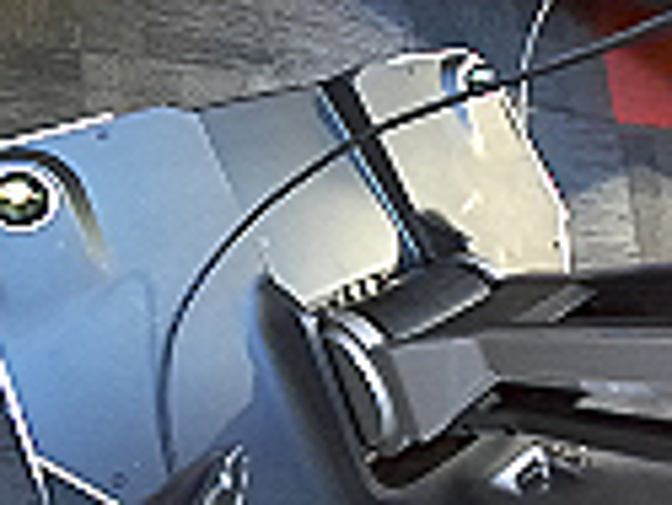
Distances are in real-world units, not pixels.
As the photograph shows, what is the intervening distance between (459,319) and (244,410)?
0.192 m

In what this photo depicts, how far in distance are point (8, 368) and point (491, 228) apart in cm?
50.8

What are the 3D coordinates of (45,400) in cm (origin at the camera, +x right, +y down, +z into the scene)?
(-21.2, 10.8, 33.4)

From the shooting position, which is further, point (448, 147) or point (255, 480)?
point (448, 147)

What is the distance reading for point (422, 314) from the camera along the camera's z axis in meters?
0.396

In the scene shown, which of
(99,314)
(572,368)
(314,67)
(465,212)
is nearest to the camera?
(572,368)

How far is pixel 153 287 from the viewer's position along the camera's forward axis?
391mm

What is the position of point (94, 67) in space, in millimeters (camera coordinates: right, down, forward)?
(-347, -266, 671)

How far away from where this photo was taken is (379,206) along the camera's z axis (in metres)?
0.559

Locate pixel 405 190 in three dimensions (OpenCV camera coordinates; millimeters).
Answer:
(77, -69, 546)

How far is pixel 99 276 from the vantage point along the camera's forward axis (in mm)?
374

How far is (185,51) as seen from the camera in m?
0.747

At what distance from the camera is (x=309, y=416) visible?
16.17 inches

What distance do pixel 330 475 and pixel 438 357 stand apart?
16.1 cm

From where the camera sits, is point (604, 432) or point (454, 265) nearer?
point (604, 432)

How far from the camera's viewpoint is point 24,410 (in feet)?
1.066

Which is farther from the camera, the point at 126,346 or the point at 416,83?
the point at 416,83

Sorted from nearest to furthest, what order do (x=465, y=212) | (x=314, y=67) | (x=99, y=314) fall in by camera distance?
(x=99, y=314) < (x=465, y=212) < (x=314, y=67)

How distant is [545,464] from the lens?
1.722 feet

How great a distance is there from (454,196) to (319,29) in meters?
0.489

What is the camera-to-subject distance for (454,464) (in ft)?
1.479

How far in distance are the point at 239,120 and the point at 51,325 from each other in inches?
11.26

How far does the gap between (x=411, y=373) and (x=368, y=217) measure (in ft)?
0.785
